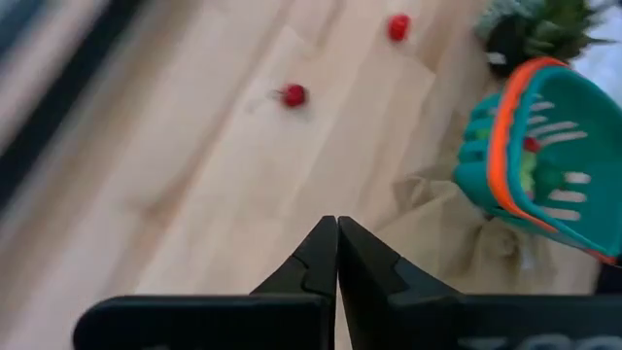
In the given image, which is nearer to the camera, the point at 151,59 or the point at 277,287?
the point at 277,287

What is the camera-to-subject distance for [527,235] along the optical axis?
0.414m

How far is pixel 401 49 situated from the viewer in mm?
351

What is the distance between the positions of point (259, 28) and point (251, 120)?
84 millimetres

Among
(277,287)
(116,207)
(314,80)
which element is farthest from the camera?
(314,80)

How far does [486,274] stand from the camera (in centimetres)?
37.3

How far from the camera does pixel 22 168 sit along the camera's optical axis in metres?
0.211

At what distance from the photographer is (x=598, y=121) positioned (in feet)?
1.213

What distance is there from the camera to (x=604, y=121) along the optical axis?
1.201 feet

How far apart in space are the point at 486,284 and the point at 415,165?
168 millimetres

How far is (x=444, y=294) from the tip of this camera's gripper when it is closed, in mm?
54

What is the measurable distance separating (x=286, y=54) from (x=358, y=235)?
9.73 inches

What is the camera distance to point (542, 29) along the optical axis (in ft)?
1.058

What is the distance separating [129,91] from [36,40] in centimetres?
6.2

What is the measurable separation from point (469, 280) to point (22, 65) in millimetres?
437

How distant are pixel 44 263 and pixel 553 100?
1.669ft

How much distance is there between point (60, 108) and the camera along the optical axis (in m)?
0.219

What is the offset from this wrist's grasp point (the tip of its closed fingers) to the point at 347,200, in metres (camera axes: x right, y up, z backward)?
(0.025, -0.004, -0.211)

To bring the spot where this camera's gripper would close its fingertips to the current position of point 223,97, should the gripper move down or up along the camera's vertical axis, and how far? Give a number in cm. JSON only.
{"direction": "up", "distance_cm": 8.8}

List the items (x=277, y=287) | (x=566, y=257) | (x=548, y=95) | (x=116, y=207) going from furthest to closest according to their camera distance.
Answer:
(x=566, y=257), (x=548, y=95), (x=116, y=207), (x=277, y=287)

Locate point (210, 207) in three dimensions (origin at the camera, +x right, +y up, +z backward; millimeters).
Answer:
(-87, -25, -265)

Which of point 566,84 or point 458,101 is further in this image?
point 458,101

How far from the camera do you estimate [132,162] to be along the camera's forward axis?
0.241m

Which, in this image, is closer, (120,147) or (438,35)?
(120,147)

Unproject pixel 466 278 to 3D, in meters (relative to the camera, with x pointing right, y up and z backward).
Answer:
(0.168, -0.111, -0.343)

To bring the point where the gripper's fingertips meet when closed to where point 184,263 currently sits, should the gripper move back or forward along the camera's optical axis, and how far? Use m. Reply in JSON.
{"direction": "forward", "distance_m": 0.147}

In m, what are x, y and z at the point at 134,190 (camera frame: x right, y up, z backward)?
(-0.138, -0.009, -0.242)
